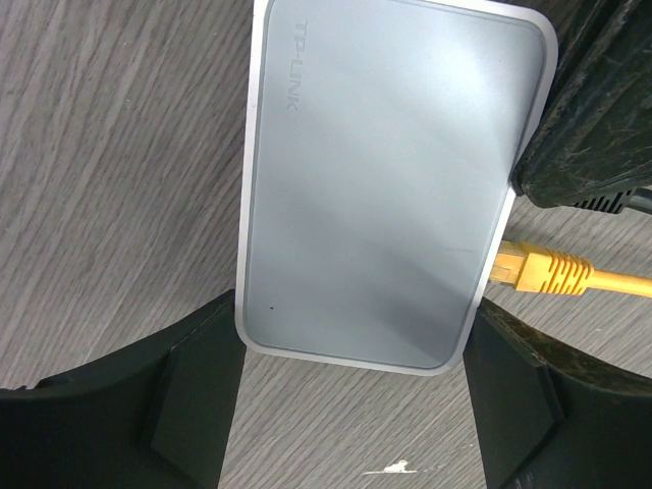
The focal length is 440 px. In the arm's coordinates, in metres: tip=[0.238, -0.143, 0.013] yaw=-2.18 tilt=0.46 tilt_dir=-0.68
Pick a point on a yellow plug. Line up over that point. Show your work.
Yellow plug: at (539, 272)
Where the gripper would land: (350, 299)
Offset right in the picture ≈ 0.055 m
Offset up in the picture ≈ 0.017 m
Picture right, in the arm's axes = (cos(yaw), sin(yaw)) = (cos(-2.18), sin(-2.18)) = (-0.572, -0.820)
Picture up, in the arm's axes = (-sin(yaw), cos(yaw)) = (0.820, -0.572)
Move = offset right * picture right + offset up * picture up = 0.055 * (-0.572, -0.820) + 0.017 * (0.820, -0.572) = (-0.018, -0.055) m
Goal = tip + move = (0.238, -0.143) + (-0.018, -0.055) = (0.220, -0.198) m
Distance to move = sqrt((-0.018)^2 + (-0.055)^2) = 0.058 m
Already lined up (within 0.02 m)? 0.058 >= 0.02, so no
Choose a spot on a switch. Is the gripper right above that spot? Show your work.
Switch: at (376, 183)
Where the gripper would land: (350, 299)
Offset right in the picture ≈ 0.006 m
Offset up in the picture ≈ 0.048 m
Picture right, in the arm's axes = (cos(yaw), sin(yaw)) = (cos(-2.18), sin(-2.18)) = (-0.572, -0.820)
Picture up, in the arm's axes = (-sin(yaw), cos(yaw)) = (0.820, -0.572)
Move = offset right * picture right + offset up * picture up = 0.006 * (-0.572, -0.820) + 0.048 * (0.820, -0.572) = (0.036, -0.032) m
Goal = tip + move = (0.238, -0.143) + (0.036, -0.032) = (0.274, -0.175) m
Distance to move = sqrt(0.036^2 + (-0.032)^2) = 0.048 m
Lined up (within 0.02 m)? 0.048 >= 0.02, so no
